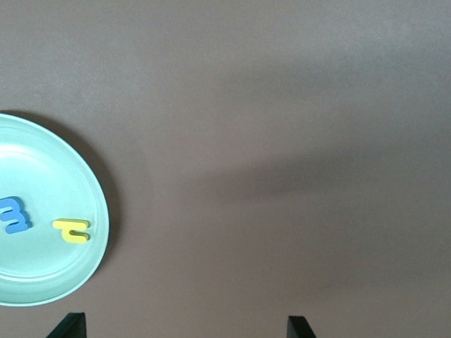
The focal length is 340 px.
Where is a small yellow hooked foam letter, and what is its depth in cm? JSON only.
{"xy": [70, 226], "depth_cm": 34.6}
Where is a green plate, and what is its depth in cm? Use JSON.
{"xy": [1, 253], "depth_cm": 36.1}
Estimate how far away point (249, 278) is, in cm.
39.4
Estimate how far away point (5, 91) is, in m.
0.314
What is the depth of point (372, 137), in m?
0.348
